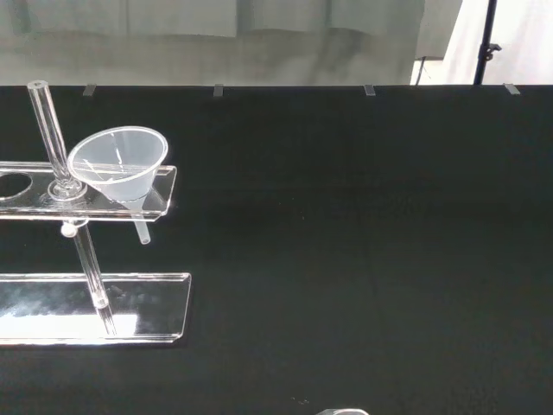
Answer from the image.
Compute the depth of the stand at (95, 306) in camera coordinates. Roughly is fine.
Approx. 61 cm.

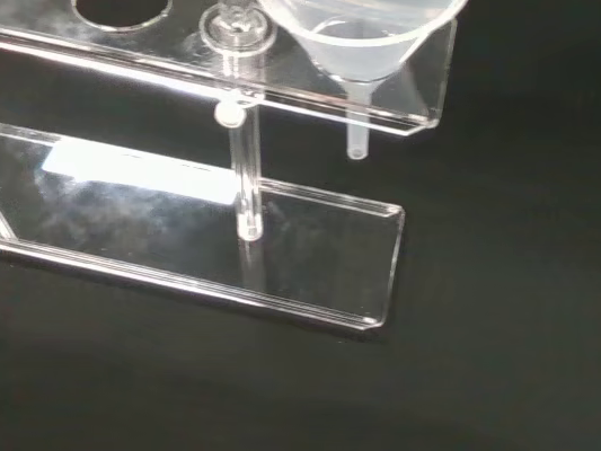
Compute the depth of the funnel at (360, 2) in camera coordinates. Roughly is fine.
Approx. 32 cm.

